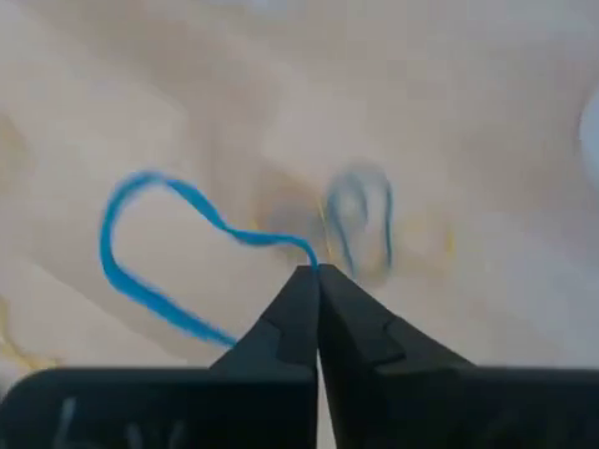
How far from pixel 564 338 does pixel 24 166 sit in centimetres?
37.2

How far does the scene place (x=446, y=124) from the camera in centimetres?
27.3

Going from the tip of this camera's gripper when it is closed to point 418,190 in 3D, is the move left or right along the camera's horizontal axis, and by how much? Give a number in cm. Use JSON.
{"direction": "right", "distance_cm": 7.6}

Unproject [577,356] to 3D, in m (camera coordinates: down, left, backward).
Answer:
(0.084, -0.177, -0.275)

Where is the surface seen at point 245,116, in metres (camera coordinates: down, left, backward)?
(-0.071, 0.036, -0.266)

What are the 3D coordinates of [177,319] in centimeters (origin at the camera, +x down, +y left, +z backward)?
(6.3, 8.0, -26.0)

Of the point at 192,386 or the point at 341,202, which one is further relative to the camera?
the point at 341,202

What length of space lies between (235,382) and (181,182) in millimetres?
243

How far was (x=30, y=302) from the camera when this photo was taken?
0.835 feet

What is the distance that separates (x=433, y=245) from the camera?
0.271 metres

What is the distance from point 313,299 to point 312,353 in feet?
0.076

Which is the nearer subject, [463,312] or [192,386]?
[192,386]

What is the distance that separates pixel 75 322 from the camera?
0.840 feet

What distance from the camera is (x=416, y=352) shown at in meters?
0.067

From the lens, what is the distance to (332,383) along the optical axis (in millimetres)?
81

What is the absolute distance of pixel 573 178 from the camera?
0.277 meters

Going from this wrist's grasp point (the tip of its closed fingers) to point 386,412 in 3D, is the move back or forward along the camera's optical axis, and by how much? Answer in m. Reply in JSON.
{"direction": "back", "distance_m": 0.053}

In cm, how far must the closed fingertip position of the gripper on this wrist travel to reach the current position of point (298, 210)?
15.9

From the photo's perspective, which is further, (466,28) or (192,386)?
(466,28)

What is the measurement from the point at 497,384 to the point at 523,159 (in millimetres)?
277

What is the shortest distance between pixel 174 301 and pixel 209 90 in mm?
141

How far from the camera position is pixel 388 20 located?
272 mm

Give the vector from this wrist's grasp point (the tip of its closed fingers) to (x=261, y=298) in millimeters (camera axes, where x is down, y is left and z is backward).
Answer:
(30, 26, -154)

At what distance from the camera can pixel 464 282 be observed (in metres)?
0.272

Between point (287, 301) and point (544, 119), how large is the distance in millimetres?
264
